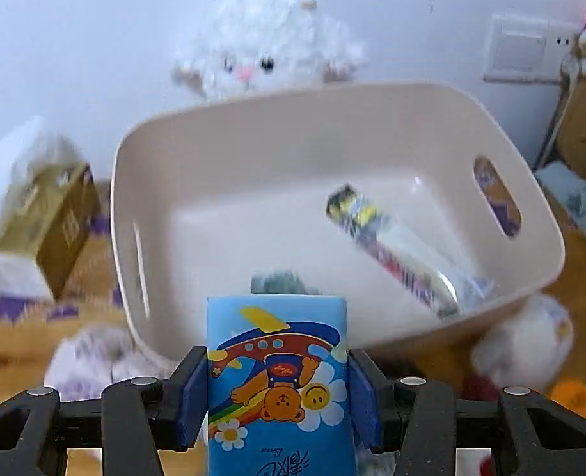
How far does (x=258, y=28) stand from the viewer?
383 millimetres

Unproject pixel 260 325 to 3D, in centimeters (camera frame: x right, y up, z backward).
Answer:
(-0.9, -2.4, -12.9)

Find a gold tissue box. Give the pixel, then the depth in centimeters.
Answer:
(38, 224), 38.7 centimeters

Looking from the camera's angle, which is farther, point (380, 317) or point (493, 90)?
point (493, 90)

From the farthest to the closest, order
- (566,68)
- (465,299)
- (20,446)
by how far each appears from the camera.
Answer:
(566,68) > (465,299) > (20,446)

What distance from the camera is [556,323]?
0.299 m

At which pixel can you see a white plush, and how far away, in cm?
[265,47], 38.6 cm

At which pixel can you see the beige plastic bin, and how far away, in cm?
(216, 134), 37.8 cm

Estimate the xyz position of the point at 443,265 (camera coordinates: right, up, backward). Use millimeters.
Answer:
(123, -22, -377)

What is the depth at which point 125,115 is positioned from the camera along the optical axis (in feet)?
1.575

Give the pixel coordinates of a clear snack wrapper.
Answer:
(402,248)

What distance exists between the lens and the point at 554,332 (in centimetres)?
29.4

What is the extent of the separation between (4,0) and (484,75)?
52.5cm

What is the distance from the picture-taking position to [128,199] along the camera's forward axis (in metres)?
0.340

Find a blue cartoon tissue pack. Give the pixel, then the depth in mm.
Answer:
[279,390], 122 mm

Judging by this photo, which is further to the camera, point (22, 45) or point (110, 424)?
point (22, 45)

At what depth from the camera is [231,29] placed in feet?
1.265

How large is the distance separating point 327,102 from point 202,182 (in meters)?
0.129

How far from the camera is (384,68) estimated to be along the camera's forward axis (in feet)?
1.578

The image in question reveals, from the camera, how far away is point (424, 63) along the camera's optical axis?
1.584 feet

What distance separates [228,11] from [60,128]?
23.0cm

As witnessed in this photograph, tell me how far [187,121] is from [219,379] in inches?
10.98

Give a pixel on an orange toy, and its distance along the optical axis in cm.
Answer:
[575,395], 25.9 cm
